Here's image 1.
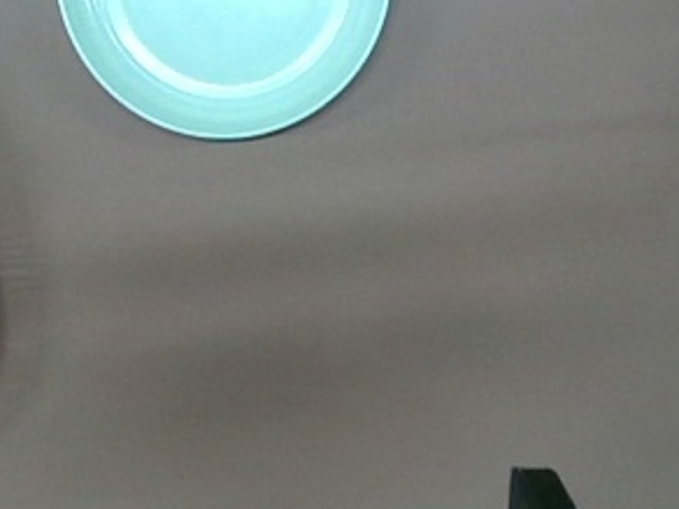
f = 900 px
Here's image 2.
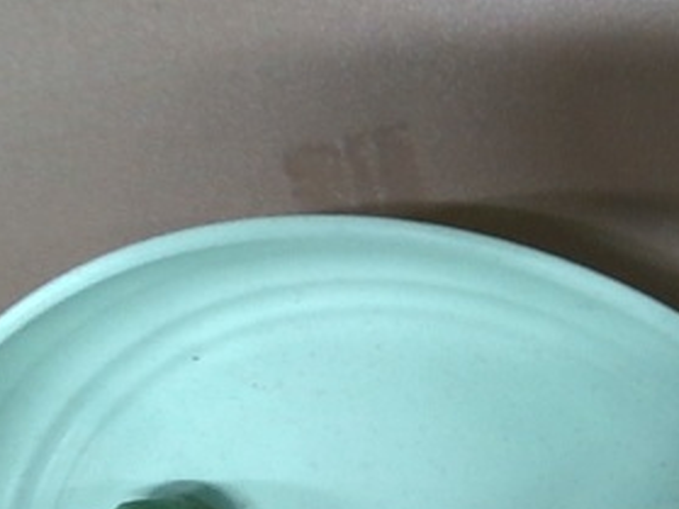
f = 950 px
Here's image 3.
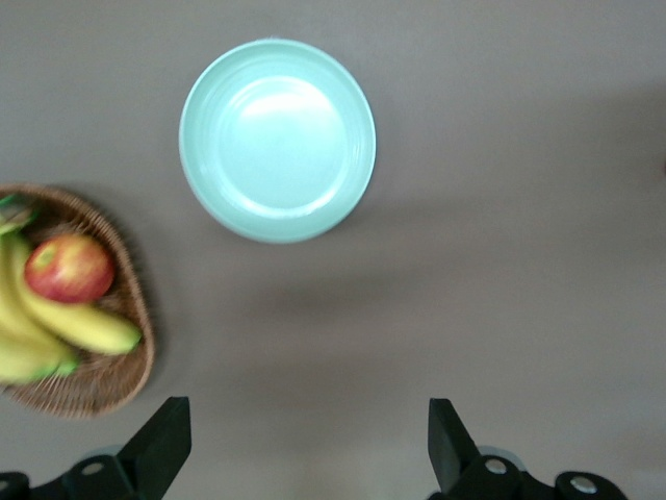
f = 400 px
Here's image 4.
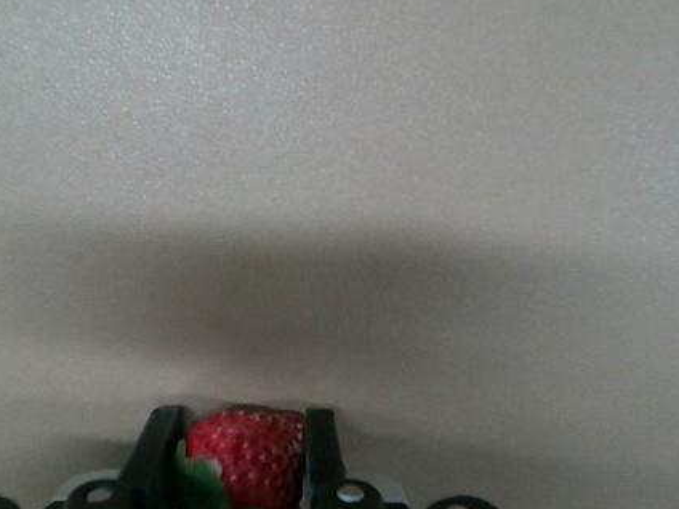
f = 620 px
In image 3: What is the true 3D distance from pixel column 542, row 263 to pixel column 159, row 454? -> About 462 millimetres, straight-line.
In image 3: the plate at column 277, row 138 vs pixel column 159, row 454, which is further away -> The plate at column 277, row 138.
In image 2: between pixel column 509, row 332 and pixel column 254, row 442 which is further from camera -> Pixel column 254, row 442 is further.
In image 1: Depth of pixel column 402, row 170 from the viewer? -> Roughly 566 millimetres.
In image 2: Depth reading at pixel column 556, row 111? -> 145 millimetres from the camera.
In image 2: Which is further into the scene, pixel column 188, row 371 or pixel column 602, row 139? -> pixel column 188, row 371
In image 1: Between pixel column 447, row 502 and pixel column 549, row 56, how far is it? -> 299 millimetres or so.
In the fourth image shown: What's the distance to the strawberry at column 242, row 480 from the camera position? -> 132 millimetres from the camera.
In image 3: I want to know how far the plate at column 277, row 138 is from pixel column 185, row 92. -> Looks like 104 millimetres.
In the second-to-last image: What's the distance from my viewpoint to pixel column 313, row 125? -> That's 420 millimetres.
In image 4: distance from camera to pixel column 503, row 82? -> I'd estimate 155 millimetres.
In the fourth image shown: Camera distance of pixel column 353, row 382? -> Close to 161 millimetres.
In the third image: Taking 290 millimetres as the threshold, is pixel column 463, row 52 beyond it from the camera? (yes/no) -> yes
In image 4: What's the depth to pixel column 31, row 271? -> Roughly 146 millimetres from the viewpoint.
